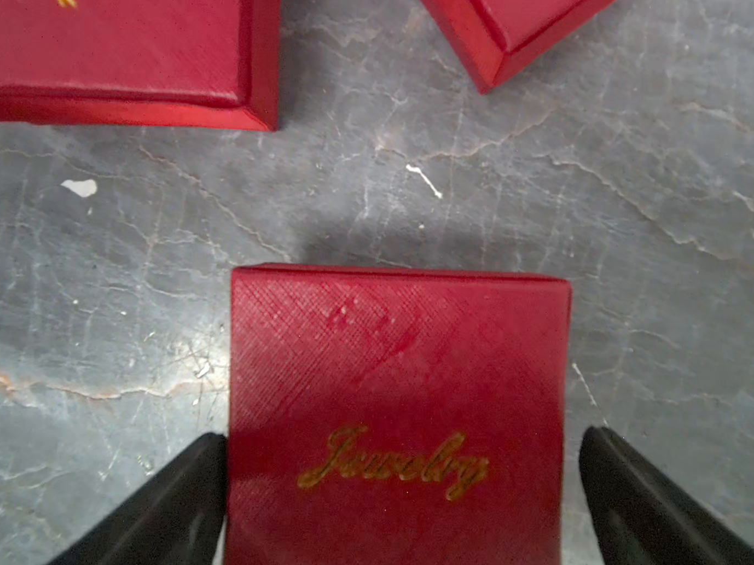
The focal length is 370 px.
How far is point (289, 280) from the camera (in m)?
0.085
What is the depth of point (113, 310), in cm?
12.4
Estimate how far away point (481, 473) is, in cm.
8.7
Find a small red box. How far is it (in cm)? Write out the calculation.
Location: (398, 343)
Edge pixels: (229, 415), (562, 423)
Size in the image = √((562 - 229)² + (423 - 415)²) = 333 px
Actual size ≈ 7.9 cm
Distance = focal length × actual size / size in the image = 370 × 7.9 / 333 = 8.8 cm
